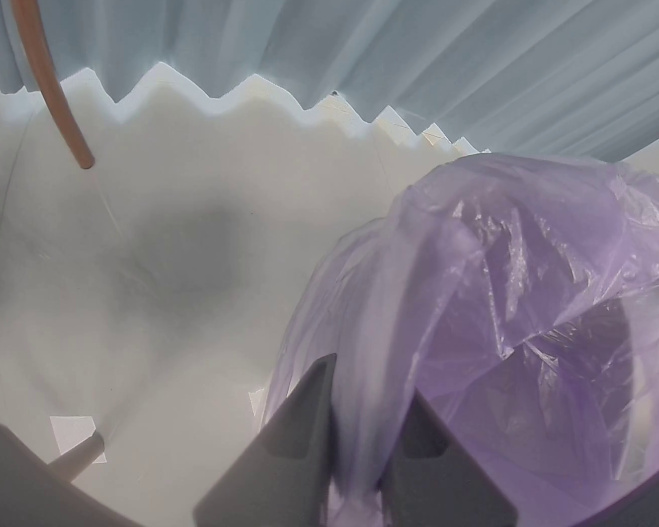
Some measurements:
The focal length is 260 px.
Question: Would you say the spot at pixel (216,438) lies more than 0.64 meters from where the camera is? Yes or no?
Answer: no

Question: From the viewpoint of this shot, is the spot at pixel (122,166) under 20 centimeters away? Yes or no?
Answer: no

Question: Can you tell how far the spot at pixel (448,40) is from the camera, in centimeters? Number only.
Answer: 35.5

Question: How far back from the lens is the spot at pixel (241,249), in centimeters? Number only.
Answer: 42.7

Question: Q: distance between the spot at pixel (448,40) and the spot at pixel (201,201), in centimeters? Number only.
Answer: 54.9

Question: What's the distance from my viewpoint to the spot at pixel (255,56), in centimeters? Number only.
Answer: 41.7

